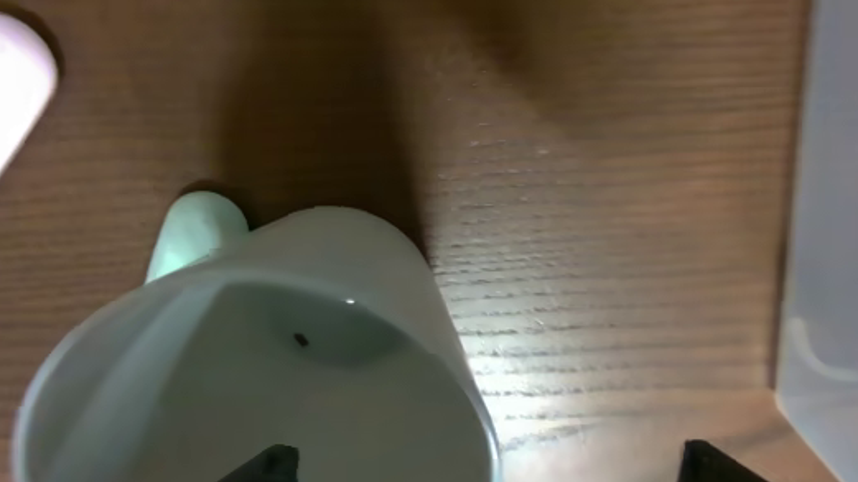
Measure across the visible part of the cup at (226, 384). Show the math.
Real span ≈ 6.4 cm
Opposite edges: (30, 384), (475, 384)
Span in the image = 475 - 30 = 445 px
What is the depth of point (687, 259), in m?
0.171
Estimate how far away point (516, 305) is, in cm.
17.1
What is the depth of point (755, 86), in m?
0.153
